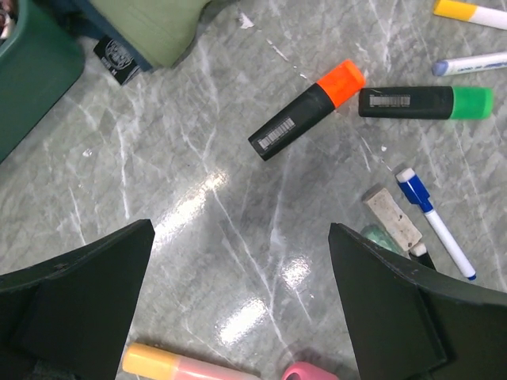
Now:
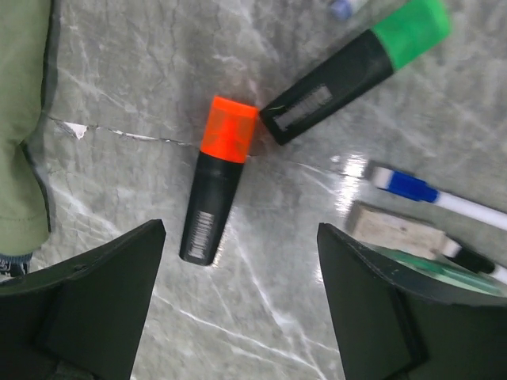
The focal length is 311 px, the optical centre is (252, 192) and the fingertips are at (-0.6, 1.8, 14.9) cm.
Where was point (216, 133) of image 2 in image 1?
[335, 77]
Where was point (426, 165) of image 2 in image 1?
[432, 189]
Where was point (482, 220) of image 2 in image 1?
[446, 248]
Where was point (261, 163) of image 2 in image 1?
[340, 120]
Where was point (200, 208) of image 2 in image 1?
[290, 115]
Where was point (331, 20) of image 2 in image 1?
[429, 71]
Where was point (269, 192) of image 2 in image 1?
[331, 141]
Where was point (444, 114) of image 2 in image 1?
[458, 166]
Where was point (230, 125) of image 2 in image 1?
[346, 80]
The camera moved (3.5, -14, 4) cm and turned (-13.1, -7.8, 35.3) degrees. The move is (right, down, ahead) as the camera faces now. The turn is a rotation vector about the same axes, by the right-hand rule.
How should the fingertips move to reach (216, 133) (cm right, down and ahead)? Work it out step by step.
In image 1: (335, 77)
Lens distortion: small
Without the rotation = (335, 77) rotated by (13.1, 7.8, -35.3) degrees = (273, -62)
Shift in y = -62 - 133 = -195 px
Pixels from centre = -62 - 192 = -254 px
Depth = (focal length × move down - pixels from centre × move ahead) / shift = (311 × (-14) - (-254) × 4) / (-195) = (-4354 - (-1016)) / (-195) = -3338 / (-195) = 17.1 cm
Right of the camera = (x - centre x) × depth / focal length = (216 - 252) × 17.1 / 311 = -2.0 cm
Down from the camera = (y - centre y) × depth / focal length = (133 - 192) × 17.1 / 311 = -3.2 cm
From the fingertips = (right, down, depth) - fingertips = (-2.0, -3.2, 17.1) - (-0.6, 1.8, 14.9) = (-1.4, -5.0, 2.2) cm
If I closed now, would that point be between the fingertips? no
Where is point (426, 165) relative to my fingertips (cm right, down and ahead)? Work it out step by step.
In image 1: (432, 189)
Lens distortion: small
Without the rotation = (432, 189) rotated by (13.1, 7.8, -35.3) degrees = (442, -20)
Shift in y = -20 - 165 = -185 px
Pixels from centre = -20 - 192 = -212 px
Depth = (focal length × move down - pixels from centre × move ahead) / shift = (311 × (-14) - (-212) × 4) / (-185) = (-4354 - (-848)) / (-185) = -3506 / (-185) = 19.0 cm
Right of the camera = (x - centre x) × depth / focal length = (426 - 252) × 19.0 / 311 = 10.6 cm
Down from the camera = (y - centre y) × depth / focal length = (165 - 192) × 19.0 / 311 = -1.6 cm
From the fingertips = (right, down, depth) - fingertips = (10.6, -1.6, 19.0) - (-0.6, 1.8, 14.9) = (11.2, -3.4, 4.1) cm
If I closed now, would that point be between the fingertips? no
